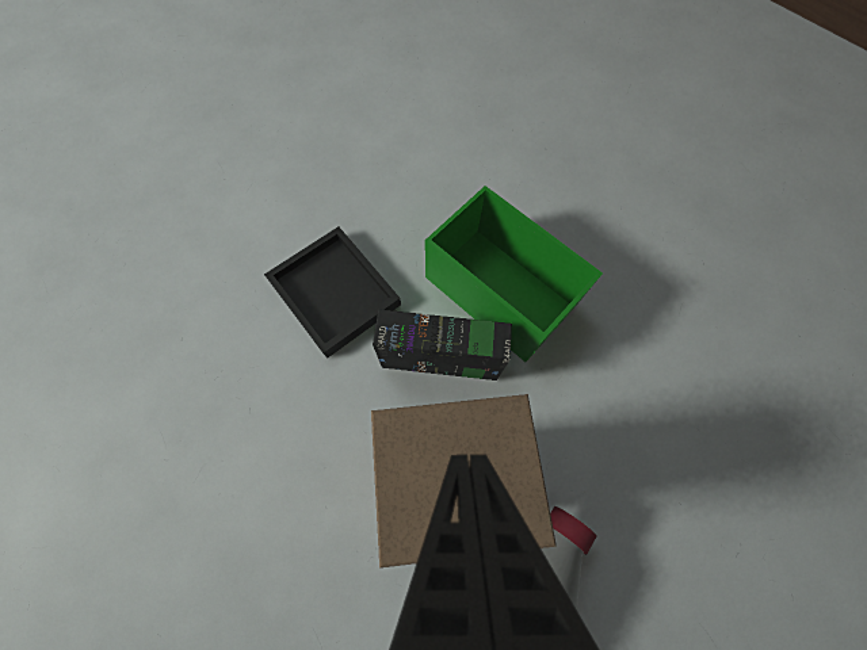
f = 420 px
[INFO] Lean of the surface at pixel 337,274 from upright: 90 deg
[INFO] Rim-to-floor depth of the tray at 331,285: 0.9 cm
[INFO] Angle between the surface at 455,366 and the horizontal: 90 deg
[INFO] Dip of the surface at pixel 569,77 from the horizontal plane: 0 deg
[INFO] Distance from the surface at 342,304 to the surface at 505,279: 14.0 cm
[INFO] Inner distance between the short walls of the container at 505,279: 10.4 cm
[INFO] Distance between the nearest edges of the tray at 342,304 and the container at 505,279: 3.2 cm
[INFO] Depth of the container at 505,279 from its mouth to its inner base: 5.7 cm
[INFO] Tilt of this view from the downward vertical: 21 deg
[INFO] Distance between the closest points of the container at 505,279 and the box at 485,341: 0.7 cm
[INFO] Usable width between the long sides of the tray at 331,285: 6.4 cm
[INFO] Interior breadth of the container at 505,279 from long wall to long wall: 6.1 cm
